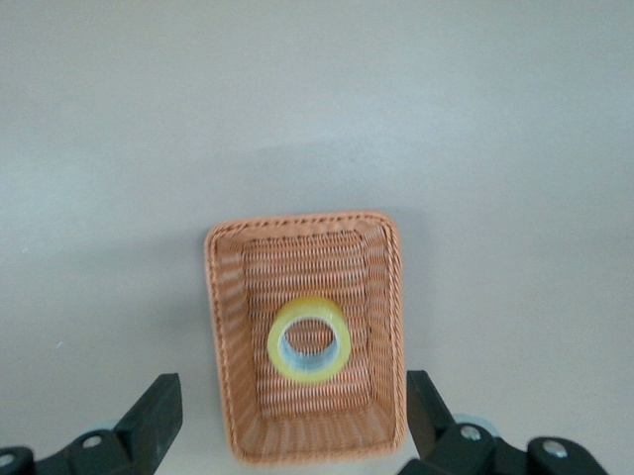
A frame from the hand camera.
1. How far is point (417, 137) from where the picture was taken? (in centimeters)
around 51.8 cm
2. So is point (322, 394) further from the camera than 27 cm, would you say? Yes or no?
yes
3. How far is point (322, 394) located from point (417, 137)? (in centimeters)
around 39.4 cm
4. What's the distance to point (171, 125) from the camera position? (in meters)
around 0.510 m
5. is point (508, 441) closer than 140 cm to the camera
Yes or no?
yes
